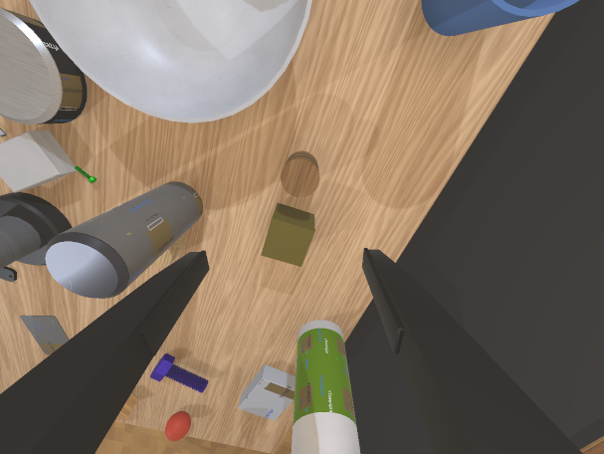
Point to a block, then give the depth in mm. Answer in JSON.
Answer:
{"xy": [30, 160], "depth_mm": 243}

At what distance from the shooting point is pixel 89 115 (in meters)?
0.244

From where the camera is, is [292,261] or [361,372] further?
[361,372]

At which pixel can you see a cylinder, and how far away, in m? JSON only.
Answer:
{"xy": [301, 174], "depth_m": 0.214}

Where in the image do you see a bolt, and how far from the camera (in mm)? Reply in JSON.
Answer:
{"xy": [86, 174], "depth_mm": 265}

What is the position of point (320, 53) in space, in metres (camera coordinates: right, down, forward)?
(0.017, -0.156, 0.215)

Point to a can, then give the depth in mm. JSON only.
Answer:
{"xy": [121, 241], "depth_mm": 165}

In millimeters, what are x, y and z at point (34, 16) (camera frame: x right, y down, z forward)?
(-233, -183, 211)

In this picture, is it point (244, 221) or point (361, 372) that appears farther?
point (361, 372)

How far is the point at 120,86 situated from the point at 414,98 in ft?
0.828

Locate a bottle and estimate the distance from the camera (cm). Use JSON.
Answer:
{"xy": [323, 399], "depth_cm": 25.4}

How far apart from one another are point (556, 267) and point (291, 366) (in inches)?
14.44

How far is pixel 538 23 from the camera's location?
0.201 meters

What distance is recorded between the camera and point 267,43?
0.655ft

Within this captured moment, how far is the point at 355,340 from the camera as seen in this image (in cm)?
52.4

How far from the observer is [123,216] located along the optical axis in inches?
7.13

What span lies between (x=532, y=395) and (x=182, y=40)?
429mm

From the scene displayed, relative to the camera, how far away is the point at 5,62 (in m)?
0.196

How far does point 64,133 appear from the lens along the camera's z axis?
0.252 m

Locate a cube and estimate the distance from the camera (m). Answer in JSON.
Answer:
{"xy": [289, 235], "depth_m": 0.244}

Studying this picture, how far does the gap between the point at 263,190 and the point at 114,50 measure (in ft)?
0.545

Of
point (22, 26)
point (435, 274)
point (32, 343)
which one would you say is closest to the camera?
point (22, 26)

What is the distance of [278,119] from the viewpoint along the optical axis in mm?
240
